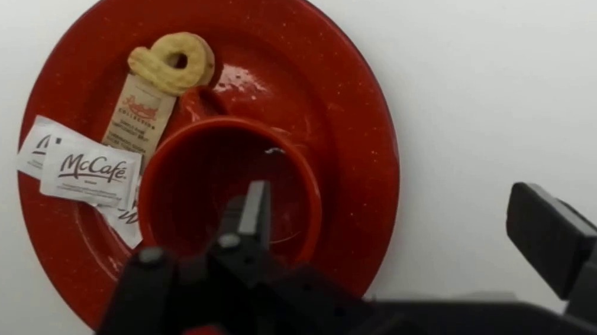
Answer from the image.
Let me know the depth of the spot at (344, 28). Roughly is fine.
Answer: Roughly 27 cm.
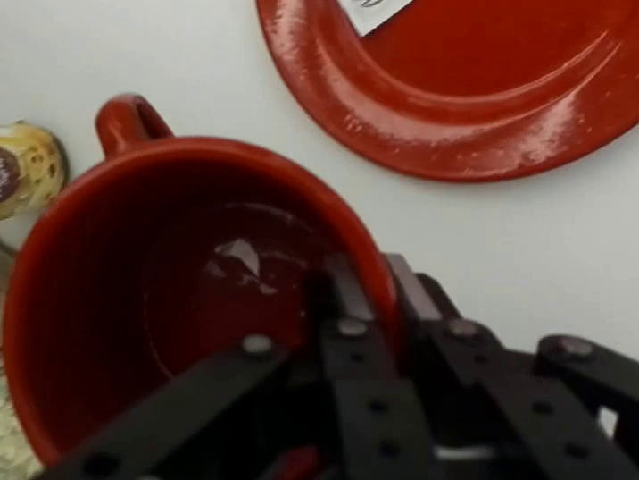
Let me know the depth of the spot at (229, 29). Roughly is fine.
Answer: Roughly 46 cm.
